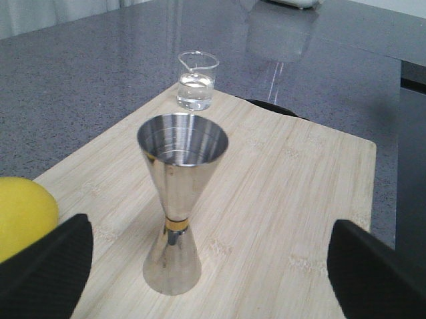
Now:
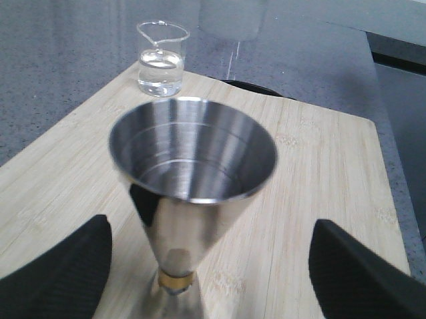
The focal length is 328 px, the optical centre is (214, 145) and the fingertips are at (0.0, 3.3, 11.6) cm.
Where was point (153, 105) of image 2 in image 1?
[162, 116]
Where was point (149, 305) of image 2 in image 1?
[158, 243]
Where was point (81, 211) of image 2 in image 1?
[124, 187]
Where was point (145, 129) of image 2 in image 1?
[159, 130]
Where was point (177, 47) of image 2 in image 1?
[209, 72]
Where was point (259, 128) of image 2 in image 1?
[223, 132]
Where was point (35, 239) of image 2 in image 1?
[92, 201]
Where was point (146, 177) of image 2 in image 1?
[158, 158]
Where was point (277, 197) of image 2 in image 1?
[271, 195]
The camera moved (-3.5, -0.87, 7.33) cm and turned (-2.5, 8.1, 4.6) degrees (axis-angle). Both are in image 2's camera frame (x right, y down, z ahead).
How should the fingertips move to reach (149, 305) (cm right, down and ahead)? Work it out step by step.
In image 1: (158, 243)
Lens distortion: small
With the camera's turn undone = (158, 243) rotated by (2.5, -8.1, -4.6) degrees = (118, 237)
Disparity in y = 237 − 305 = -68 px
Pixels from centre = 237 − 145 = 92 px
Depth = (focal length × move down − pixels from centre × move ahead) ÷ disparity = (328 × (-0.87) − 92 × 7.33) ÷ (-68) = (-285.36 − 674.36) ÷ (-68) = -959.72 ÷ (-68) = 14.1 cm
Right of the camera = (x − centre x) × depth ÷ focal length = (149 − 214) × 14.1 ÷ 328 = -2.8 cm
Down from the camera = (y − centre y) × depth ÷ focal length = (305 − 145) × 14.1 ÷ 328 = 6.9 cm
Offset = (right, down, depth) − fingertips = (-2.8, 6.9, 14.1) − (0.0, 3.3, 11.6) = (-2.8, 3.6, 2.5) cm
Would the fingertips close on that exact spot? no
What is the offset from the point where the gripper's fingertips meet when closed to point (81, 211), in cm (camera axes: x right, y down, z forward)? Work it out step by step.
In image 1: (124, 187)
Lens distortion: small
With the camera's turn undone = (124, 187) rotated by (2.5, -8.1, -4.6) degrees = (76, 184)
Disparity in y = 184 − 211 = -27 px
Pixels from centre = 184 − 145 = 39 px
Depth = (focal length × move down − pixels from centre × move ahead) ÷ disparity = (328 × (-0.87) − 39 × 7.33) ÷ (-27) = (-285.36 − 285.87) ÷ (-27) = -571.23 ÷ (-27) = 21.2 cm
Right of the camera ≈ -8.4 cm
Down from the camera ≈ 4.2 cm
Offset = (right, down, depth) − fingertips = (-8.4, 4.2, 21.2) − (0.0, 3.3, 11.6) = (-8.4, 0.9, 9.6) cm
Would the fingertips close on that exact spot? no
